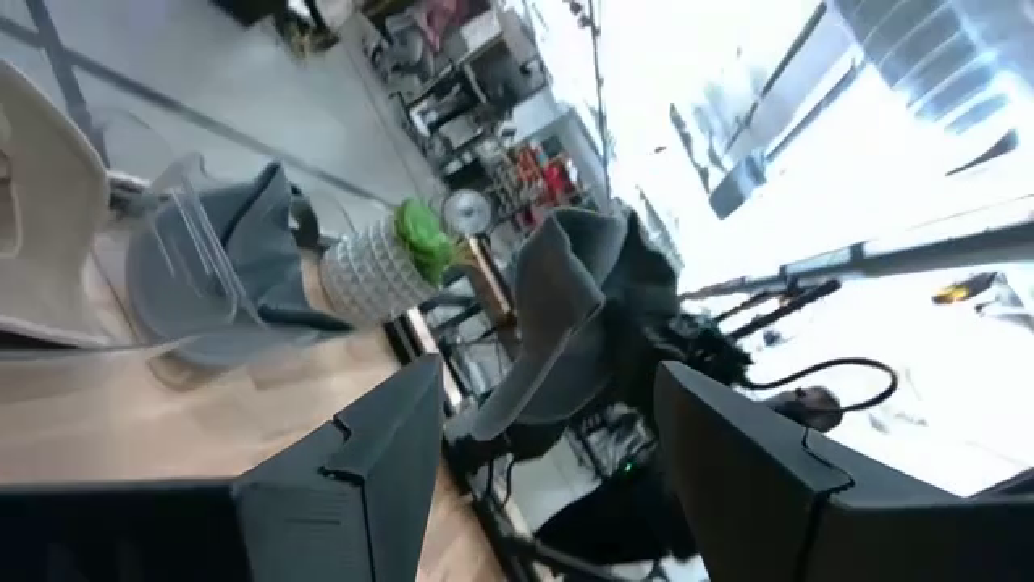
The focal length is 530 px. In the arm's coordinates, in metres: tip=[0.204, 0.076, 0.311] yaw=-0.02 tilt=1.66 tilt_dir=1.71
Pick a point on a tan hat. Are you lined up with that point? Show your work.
Tan hat: pixel (52, 168)
Where the gripper would land if lowered vertically: below the picture
Error right in the picture ≈ -0.206 m
Error up in the picture ≈ 0.230 m
Picture right, in the arm's axes = (cos(yaw), sin(yaw)) = (cos(-0.02), sin(-0.02)) = (1.000, -0.020)
Picture up, in the arm's axes = (-sin(yaw), cos(yaw)) = (0.020, 1.000)
Move = error right × picture right + error up × picture up = -0.206 × (1.000, -0.020) + 0.230 × (0.020, 1.000) = (-0.201, 0.234) m
Target = tip + move = (0.204, 0.076) + (-0.201, 0.234) = (0.003, 0.310) m
Length of the move = √((-0.201)² + 0.234²) = 0.308 m
Lined up (within 0.02 m)? 0.308 ≥ 0.02, so no
